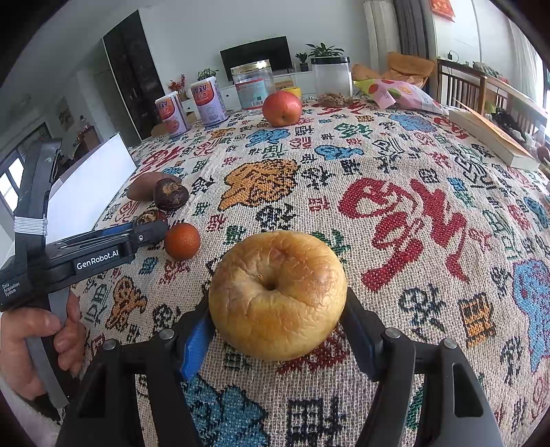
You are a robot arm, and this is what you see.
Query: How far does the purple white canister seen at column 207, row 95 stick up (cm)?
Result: 11.2
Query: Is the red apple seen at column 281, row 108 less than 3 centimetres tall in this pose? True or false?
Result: False.
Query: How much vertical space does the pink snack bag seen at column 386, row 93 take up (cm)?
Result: 5.4
